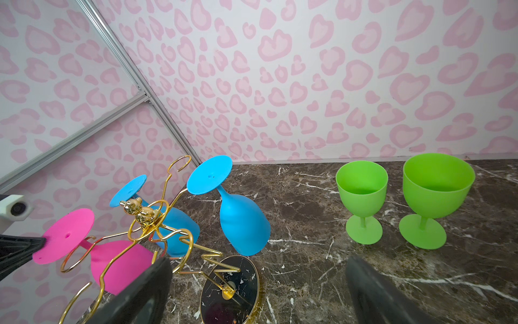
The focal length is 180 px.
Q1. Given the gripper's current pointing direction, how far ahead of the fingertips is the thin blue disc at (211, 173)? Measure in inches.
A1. roughly 7.1 in

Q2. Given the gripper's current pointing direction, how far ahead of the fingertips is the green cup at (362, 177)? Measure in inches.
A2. roughly 10.0 in

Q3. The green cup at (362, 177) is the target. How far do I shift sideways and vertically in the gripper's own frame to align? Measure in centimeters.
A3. right by 21.9 cm / down by 10.4 cm

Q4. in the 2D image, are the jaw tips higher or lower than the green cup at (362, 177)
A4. lower

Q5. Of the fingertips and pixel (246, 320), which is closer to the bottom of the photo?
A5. pixel (246, 320)

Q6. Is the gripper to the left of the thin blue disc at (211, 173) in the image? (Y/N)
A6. N

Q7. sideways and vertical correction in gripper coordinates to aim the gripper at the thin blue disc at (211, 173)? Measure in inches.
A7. left by 2.7 in / down by 2.0 in

